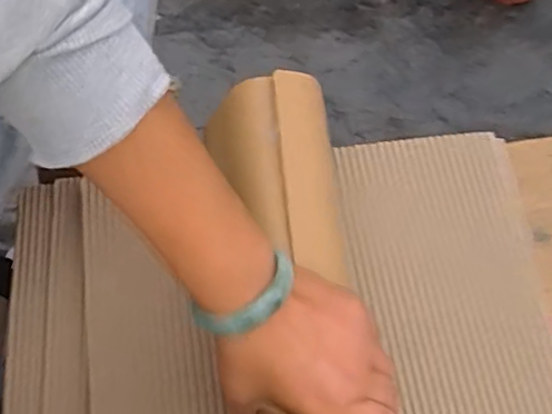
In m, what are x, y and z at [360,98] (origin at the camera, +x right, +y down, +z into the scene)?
(0.108, -0.146, 0.850)

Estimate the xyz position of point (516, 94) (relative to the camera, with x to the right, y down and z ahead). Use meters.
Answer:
(0.310, -0.152, 0.861)

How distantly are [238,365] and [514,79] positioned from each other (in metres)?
0.667

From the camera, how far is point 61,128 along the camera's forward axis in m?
0.262

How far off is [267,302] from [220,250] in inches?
1.49

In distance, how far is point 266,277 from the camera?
1.113ft

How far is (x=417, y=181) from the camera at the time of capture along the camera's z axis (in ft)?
1.749

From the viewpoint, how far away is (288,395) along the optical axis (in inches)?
13.67

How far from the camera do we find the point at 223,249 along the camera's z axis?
31.4cm

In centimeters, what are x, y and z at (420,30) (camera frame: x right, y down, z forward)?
(19.8, -24.9, 89.4)

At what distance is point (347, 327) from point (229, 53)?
580 millimetres

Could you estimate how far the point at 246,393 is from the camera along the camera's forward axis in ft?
1.168

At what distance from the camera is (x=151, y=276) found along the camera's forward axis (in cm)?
49.0

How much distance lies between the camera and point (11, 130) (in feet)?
1.343

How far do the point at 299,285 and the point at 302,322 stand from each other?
19mm

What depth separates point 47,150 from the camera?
275mm

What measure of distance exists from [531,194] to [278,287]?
0.304 metres
